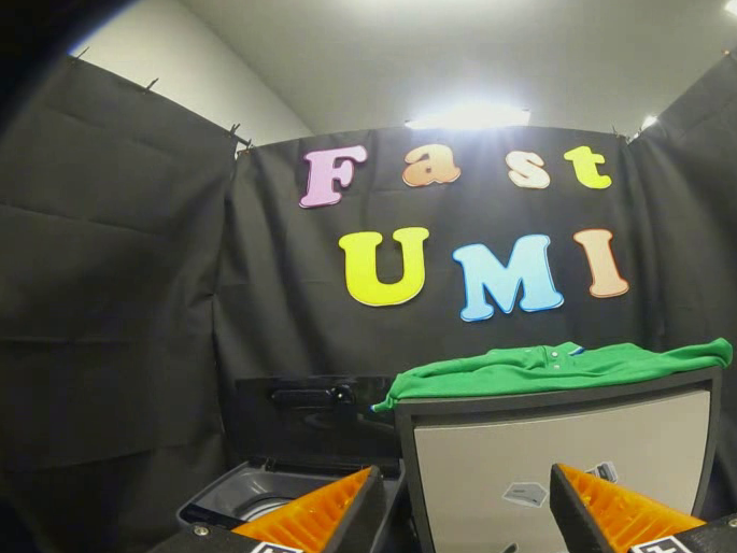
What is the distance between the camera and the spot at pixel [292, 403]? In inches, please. The spot at pixel [292, 403] sits about 25.5 inches away.
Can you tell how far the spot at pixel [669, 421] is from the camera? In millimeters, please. About 232 millimeters.
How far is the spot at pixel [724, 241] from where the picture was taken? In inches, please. Roughly 24.4 inches from the viewpoint.
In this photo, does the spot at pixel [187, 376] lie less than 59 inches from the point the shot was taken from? Yes.
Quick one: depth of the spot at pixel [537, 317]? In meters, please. The spot at pixel [537, 317] sits about 1.026 meters away.
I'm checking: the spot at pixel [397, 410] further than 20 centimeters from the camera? Yes.
